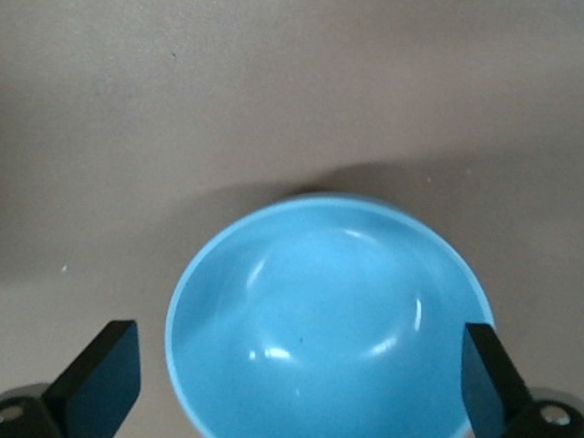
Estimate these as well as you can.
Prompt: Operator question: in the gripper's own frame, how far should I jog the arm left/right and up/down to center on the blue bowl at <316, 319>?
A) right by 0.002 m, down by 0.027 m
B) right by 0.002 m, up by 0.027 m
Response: A

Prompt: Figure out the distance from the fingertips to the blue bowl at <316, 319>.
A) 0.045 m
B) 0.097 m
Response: B

